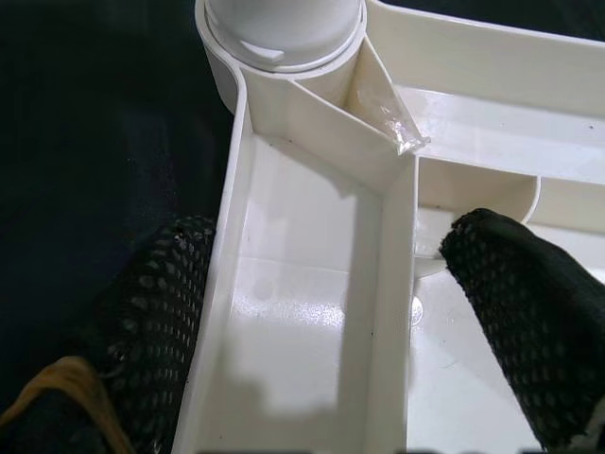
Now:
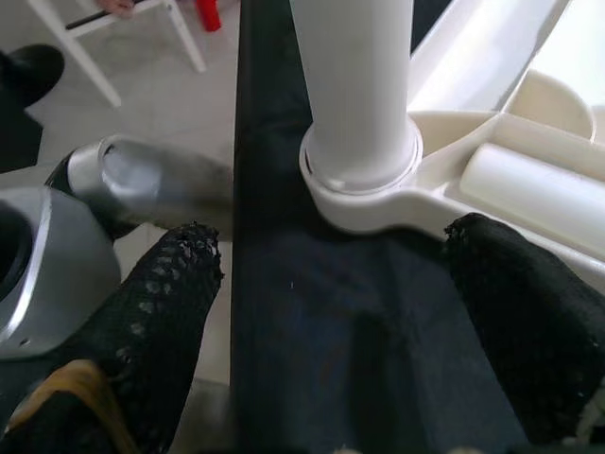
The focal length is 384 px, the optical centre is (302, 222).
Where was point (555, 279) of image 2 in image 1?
on the gripper
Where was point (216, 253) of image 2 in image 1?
on the gripper
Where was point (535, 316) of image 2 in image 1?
on the gripper
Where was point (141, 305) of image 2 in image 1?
on the gripper
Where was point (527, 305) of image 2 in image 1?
on the gripper
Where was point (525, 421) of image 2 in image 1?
on the gripper
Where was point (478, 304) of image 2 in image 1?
on the gripper
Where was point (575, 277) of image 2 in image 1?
on the gripper
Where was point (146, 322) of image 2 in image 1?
on the gripper
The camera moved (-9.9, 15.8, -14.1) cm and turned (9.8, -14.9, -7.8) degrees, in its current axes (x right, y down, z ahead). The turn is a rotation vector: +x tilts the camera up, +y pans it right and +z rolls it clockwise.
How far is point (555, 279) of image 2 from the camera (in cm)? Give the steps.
Match in image 1: it moves with the camera, so can't triangulate
Depth ≈ 6.7 cm
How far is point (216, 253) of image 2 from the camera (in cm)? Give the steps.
Match in image 1: it moves with the camera, so can't triangulate
Depth ≈ 9.8 cm
